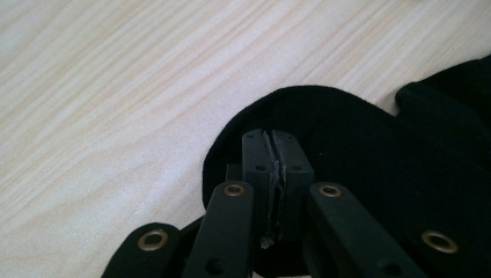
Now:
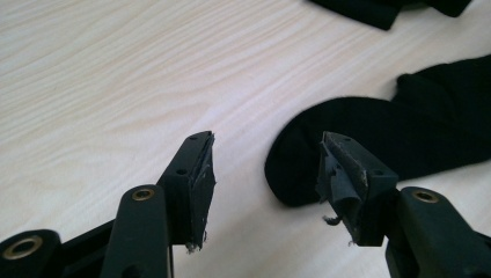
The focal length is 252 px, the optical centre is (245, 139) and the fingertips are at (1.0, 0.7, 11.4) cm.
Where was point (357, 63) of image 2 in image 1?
[378, 58]
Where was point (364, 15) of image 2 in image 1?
out of view
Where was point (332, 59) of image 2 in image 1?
[341, 55]
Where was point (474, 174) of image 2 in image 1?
out of view
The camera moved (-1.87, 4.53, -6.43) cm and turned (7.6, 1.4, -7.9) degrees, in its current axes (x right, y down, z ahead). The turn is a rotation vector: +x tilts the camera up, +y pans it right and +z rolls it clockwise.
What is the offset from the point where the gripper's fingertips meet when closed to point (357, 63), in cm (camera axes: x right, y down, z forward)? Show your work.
In image 1: (378, 58)
Lens distortion: small
Without the rotation = (378, 58) rotated by (-7.6, -1.4, 7.9) degrees = (374, 112)
Shift in y = 112 − 63 = 49 px
Pixels from centre = 112 − 139 = -27 px
Depth = (focal length × move down − pixels from centre × move ahead) ÷ shift = (252 × 4.53 − (-27) × (-6.43)) ÷ 49 = (1141.56 − 173.61) ÷ 49 = 967.95 ÷ 49 = 19.8 cm
Right of the camera = (x − centre x) × depth ÷ focal length = (357 − 245) × 19.8 ÷ 252 = 8.8 cm
Down from the camera = (y − centre y) × depth ÷ focal length = (63 − 139) × 19.8 ÷ 252 = -6.0 cm
From the fingertips = (right, down, depth) − fingertips = (8.8, -6.0, 19.8) − (1.0, 0.7, 11.4) = (7.8, -6.7, 8.4) cm
If I closed now, would that point be between the fingertips? no
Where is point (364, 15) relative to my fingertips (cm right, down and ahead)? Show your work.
In image 1: out of view, so can't triangulate
Depth by eye ≈ 21.4 cm
Right of the camera = (x − centre x) × depth ÷ focal length = (364 − 245) × 21.4 ÷ 252 = 10.1 cm
Down from the camera = (y − centre y) × depth ÷ focal length = (15 − 139) × 21.4 ÷ 252 = -10.5 cm
From the fingertips = (right, down, depth) − fingertips = (10.1, -10.5, 21.4) − (1.0, 0.7, 11.4) = (9.1, -11.2, 10.0) cm
If I closed now, would that point be between the fingertips? no
